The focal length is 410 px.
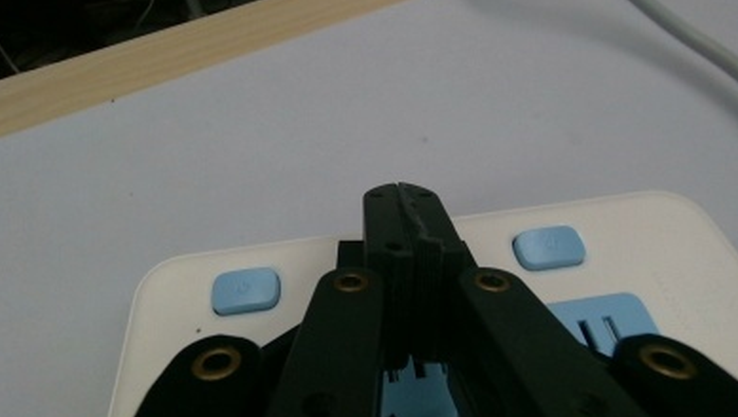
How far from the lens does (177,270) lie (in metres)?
0.12

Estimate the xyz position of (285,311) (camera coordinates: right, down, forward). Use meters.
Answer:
(-0.022, 0.027, 0.108)

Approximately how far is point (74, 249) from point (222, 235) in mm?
59

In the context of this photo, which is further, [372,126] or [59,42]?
[59,42]

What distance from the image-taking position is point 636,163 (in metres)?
0.17

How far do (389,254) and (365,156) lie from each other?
10.6 cm

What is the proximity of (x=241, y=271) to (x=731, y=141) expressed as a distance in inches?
7.96

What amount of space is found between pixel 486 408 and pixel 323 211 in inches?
4.33

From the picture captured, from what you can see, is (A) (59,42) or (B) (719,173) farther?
(A) (59,42)

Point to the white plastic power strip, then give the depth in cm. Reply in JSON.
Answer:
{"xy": [649, 224], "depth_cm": 11.7}

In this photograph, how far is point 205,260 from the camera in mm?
119

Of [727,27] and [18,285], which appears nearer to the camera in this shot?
[18,285]

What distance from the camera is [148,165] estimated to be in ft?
0.61

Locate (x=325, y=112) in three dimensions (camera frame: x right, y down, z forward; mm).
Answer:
(-21, -46, 199)

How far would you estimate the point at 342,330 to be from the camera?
0.06 meters

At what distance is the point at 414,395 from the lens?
0.09m

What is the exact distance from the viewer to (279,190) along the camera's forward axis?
0.17m

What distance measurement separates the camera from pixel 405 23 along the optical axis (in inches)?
9.50
